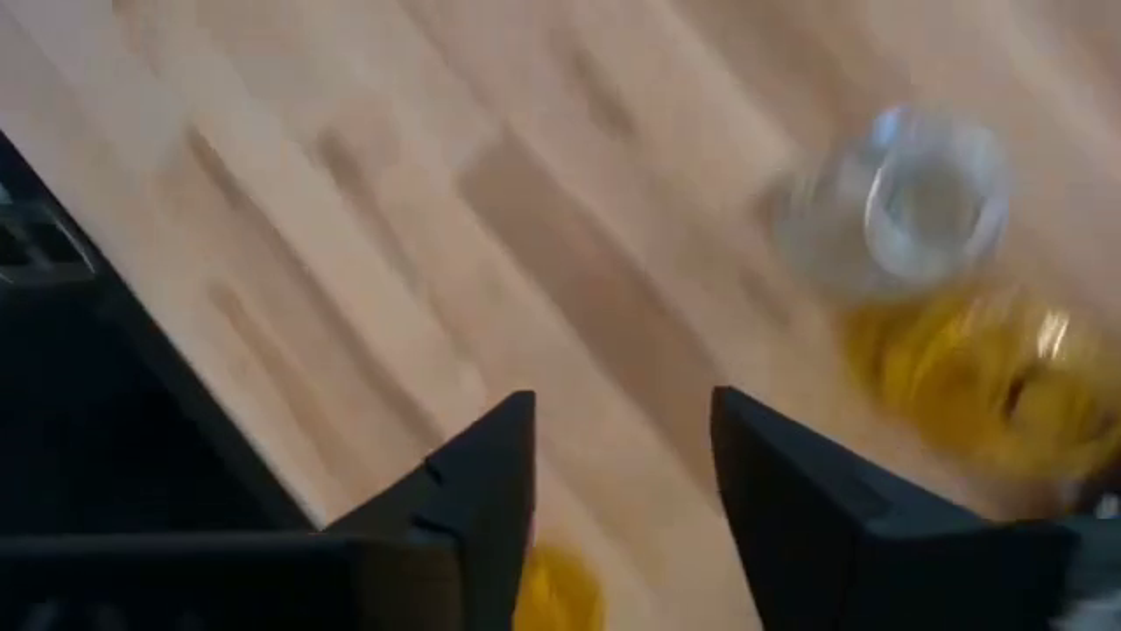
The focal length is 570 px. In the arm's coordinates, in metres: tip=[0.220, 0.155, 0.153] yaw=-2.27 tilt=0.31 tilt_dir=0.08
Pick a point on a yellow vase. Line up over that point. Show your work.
Yellow vase: pixel (981, 367)
Spot straight below the gripper: (672, 307)
Error right in the picture ≈ 0.125 m
Error up in the picture ≈ -0.018 m
Picture right, in the arm's axes = (cos(yaw), sin(yaw)) = (cos(-2.27), sin(-2.27)) = (-0.644, -0.765)
Picture up, in the arm's axes = (-sin(yaw), cos(yaw)) = (0.765, -0.644)
Move = error right * picture right + error up * picture up = 0.125 * (-0.644, -0.765) + (-0.018) * (0.765, -0.644) = (-0.094, -0.084) m
New position = tip + move = (0.220, 0.155) + (-0.094, -0.084) = (0.126, 0.071) m
Length of the move = sqrt((-0.094)^2 + (-0.084)^2) = 0.126 m
Lined up before the move (within 0.02 m)? 0.126 >= 0.02, so no
